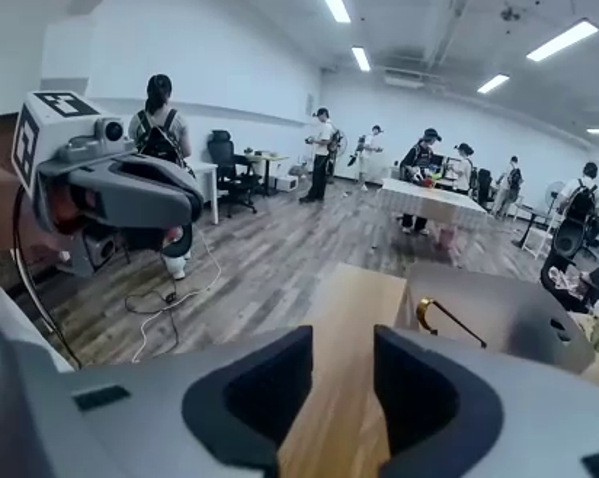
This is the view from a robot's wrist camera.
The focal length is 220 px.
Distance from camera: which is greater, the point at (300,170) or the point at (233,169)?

the point at (300,170)

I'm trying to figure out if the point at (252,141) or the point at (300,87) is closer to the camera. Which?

the point at (252,141)

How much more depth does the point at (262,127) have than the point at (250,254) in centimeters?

154 cm

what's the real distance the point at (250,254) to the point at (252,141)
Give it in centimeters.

240 cm

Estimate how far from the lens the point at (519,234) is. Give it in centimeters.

329 cm

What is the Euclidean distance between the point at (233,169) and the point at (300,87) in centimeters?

273 cm

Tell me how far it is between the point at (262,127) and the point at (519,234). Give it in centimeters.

586 cm

